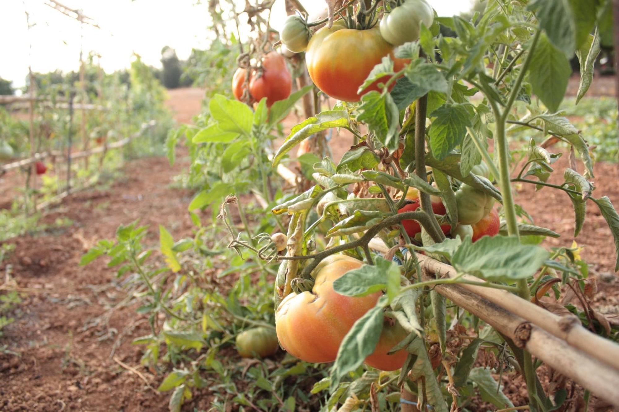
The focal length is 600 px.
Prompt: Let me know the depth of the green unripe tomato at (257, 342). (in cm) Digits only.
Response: 89.8

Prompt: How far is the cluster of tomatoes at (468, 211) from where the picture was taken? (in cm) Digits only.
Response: 50.8

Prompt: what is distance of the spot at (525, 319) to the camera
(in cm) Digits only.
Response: 35.9

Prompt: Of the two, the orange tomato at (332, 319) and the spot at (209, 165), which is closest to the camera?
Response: orange tomato at (332, 319)

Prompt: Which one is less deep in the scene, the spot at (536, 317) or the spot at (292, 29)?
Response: spot at (536, 317)

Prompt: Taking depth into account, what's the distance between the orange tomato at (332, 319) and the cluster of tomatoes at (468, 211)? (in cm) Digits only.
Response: 15.5

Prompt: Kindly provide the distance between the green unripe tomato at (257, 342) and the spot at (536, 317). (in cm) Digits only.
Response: 60.2

